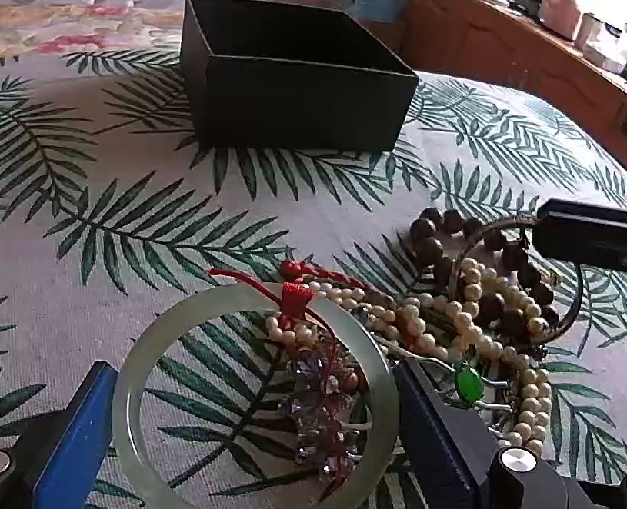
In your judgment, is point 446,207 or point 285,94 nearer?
point 285,94

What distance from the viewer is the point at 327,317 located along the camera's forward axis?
0.125m

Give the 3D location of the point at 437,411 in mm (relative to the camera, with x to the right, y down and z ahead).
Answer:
(27, 33, 94)

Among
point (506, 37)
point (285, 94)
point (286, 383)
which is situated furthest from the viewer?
point (506, 37)

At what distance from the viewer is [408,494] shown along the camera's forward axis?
0.145 m

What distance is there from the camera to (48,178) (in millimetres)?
209

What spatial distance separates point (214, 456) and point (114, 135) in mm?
191

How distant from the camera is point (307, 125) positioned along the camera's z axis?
0.268m

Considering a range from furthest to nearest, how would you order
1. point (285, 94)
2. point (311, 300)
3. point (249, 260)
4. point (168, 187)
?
point (285, 94)
point (168, 187)
point (249, 260)
point (311, 300)

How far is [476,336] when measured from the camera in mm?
192

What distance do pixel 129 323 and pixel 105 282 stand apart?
0.023m

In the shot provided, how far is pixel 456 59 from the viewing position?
1.681 meters

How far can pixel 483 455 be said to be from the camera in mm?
80

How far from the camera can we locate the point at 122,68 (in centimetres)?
31.2

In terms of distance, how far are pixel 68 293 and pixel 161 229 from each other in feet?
0.177

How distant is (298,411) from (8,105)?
26.0cm

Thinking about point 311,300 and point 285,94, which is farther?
point 285,94

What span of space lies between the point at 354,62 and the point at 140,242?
8.56 inches

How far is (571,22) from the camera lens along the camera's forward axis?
1.403 metres

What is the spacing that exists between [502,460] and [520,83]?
1653 mm

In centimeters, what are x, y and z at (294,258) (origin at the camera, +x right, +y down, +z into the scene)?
(-0.9, 0.2, 21.3)

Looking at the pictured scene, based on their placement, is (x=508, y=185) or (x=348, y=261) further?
(x=508, y=185)

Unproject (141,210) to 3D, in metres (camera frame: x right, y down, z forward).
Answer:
(-0.080, -0.021, 0.210)
